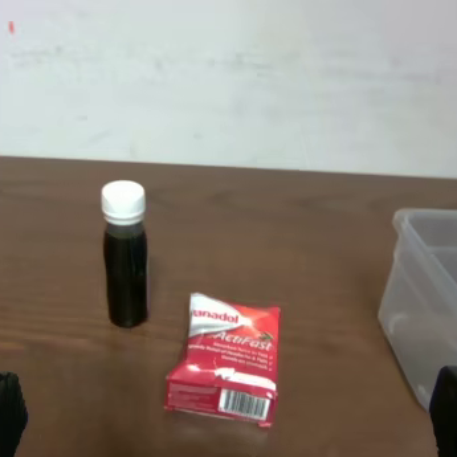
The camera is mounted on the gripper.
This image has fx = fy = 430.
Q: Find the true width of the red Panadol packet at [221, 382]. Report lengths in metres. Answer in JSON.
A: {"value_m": 0.059}
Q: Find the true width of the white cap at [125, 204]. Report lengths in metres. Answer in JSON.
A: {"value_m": 0.028}
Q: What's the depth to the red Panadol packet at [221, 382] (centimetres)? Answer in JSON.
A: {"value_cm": 26.7}
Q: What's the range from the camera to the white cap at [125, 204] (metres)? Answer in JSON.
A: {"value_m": 0.290}
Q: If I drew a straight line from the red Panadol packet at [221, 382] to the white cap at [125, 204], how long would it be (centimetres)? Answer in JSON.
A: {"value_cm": 13.1}
